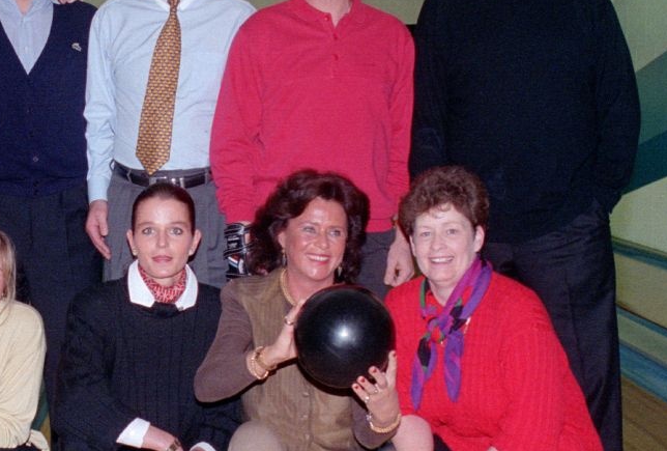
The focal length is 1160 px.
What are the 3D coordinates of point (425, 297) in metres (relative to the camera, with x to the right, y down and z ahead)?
(0.17, 0.13, 2.21)

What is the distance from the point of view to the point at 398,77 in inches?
98.2

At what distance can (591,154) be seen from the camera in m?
2.43

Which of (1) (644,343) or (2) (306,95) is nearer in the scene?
(2) (306,95)

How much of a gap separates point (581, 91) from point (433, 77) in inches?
11.6

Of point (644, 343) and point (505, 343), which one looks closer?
point (505, 343)

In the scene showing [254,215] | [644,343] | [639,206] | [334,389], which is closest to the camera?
[334,389]

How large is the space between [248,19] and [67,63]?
1.42 feet

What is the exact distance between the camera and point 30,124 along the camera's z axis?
2532 mm

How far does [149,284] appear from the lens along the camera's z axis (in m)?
2.20

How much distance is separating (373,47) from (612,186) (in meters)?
0.56

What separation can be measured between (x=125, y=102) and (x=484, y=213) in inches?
33.5

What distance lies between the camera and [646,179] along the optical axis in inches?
331

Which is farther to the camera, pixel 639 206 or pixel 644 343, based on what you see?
pixel 639 206

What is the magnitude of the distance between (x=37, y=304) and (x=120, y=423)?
551 mm

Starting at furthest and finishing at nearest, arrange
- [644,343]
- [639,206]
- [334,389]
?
[639,206]
[644,343]
[334,389]

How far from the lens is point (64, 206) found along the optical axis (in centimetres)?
259

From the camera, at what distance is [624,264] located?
7.67 m

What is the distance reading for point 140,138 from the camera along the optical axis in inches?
97.7

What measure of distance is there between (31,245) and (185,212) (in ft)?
1.87

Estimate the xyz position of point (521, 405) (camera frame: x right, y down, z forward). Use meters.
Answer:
(0.33, 0.32, 2.10)

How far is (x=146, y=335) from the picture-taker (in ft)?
7.30

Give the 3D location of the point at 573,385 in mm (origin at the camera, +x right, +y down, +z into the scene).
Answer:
(447, 301, 2247)
